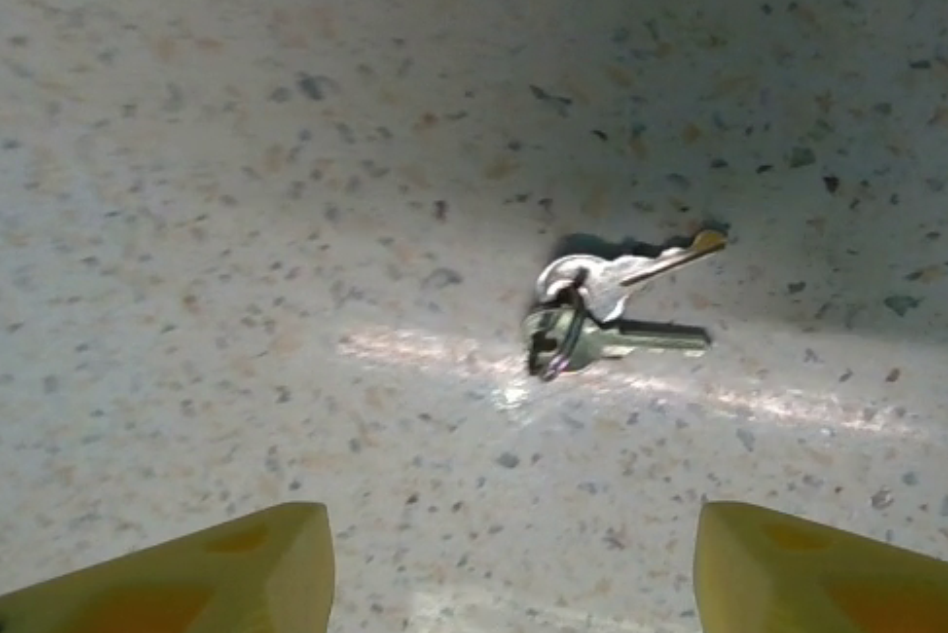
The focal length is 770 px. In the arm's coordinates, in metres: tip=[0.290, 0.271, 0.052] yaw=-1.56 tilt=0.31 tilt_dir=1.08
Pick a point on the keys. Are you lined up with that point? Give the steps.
Keys: pixel (600, 310)
Where the gripper would land: (576, 387)
Gap right in the image ~ 0.004 m
Gap up in the image ~ 0.015 m
Image right, in the arm's axes = (cos(yaw), sin(yaw)) = (cos(-1.56), sin(-1.56)) = (0.011, -1.000)
Image up, in the arm's axes = (-sin(yaw), cos(yaw)) = (1.000, 0.011)
Move = gap right * image right + gap up * image up = 0.004 * (0.011, -1.000) + 0.015 * (1.000, 0.011) = (0.015, -0.004) m
New position = tip + move = (0.290, 0.271) + (0.015, -0.004) = (0.305, 0.267) m
Length of the move = sqrt(0.015**2 + (-0.004)**2) = 0.016 m
Lined up (within 0.02 m)? 0.016 < 0.02, so yes
